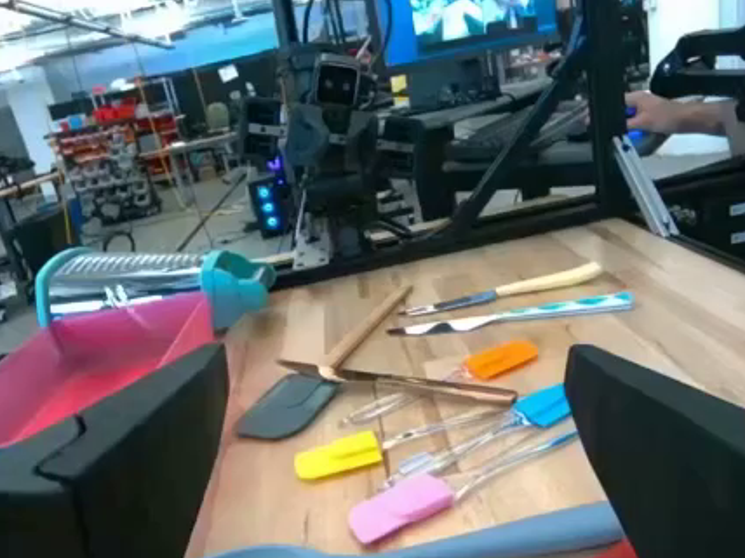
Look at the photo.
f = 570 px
Which of the knife near (589, 272) and the grey handle near (580, 527) sits nearer to my fingertips?
the grey handle
